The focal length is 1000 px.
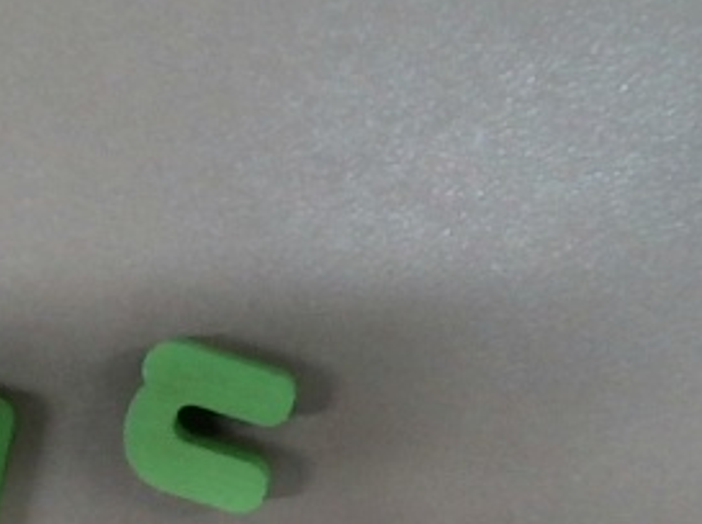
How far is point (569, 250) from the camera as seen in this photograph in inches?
6.26

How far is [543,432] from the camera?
0.159 m

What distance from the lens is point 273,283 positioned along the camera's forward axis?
158mm

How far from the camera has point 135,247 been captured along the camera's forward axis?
15.8cm

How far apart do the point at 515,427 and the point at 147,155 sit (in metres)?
0.073

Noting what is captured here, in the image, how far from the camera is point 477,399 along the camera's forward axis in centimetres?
15.8

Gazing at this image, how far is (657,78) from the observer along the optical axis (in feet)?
0.524

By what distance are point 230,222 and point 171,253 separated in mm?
11

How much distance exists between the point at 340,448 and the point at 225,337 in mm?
26

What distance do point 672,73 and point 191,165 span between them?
7.6cm

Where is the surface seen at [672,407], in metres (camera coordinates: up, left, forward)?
(-0.023, -0.051, 0.159)

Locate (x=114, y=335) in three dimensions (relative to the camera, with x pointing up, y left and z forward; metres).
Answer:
(-0.012, 0.038, 0.158)

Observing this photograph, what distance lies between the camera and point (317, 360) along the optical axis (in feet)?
0.519

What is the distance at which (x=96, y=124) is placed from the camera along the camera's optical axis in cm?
15.8

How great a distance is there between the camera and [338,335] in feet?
0.519

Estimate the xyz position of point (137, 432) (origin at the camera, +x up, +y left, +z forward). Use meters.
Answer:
(-0.027, 0.033, 0.151)

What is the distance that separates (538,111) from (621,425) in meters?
0.051

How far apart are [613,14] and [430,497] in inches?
3.17
